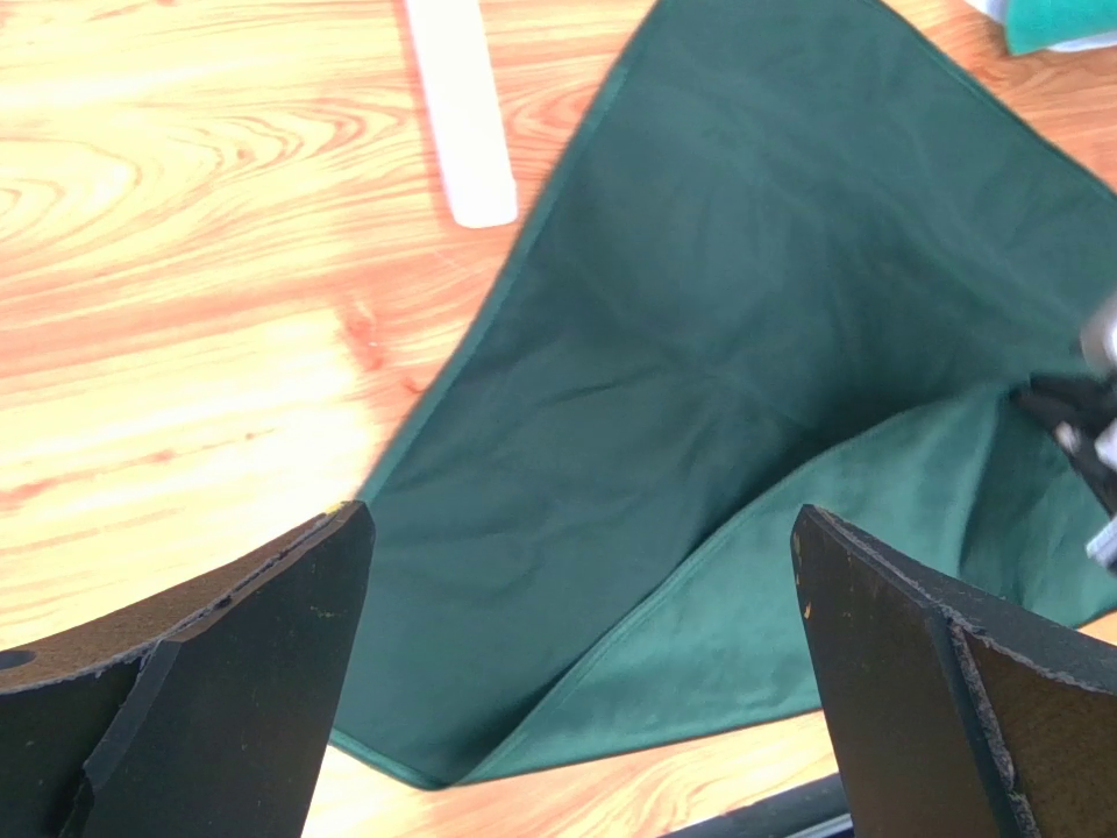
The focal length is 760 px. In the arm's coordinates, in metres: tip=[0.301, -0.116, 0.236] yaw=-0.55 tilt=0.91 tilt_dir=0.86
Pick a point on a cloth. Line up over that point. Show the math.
Cloth: at (815, 254)
Going straight down, the gripper lands at: (488, 473)
Gap right in the image ≈ 0.172 m
Gap up in the image ≈ 0.118 m
Image right, in the arm's axes = (cos(yaw), sin(yaw)) = (cos(-0.55), sin(-0.55)) = (0.853, -0.523)
Image up, in the arm's axes = (-sin(yaw), cos(yaw)) = (0.523, 0.853)
Move = gap right × image right + gap up × image up = 0.172 × (0.853, -0.523) + 0.118 × (0.523, 0.853) = (0.208, 0.011) m
Target = tip + move = (0.301, -0.116) + (0.208, 0.011) = (0.509, -0.105) m
Length of the move = √(0.208² + 0.011²) = 0.208 m
Lined up before moving (within 0.02 m)? 0.208 ≥ 0.02, so no
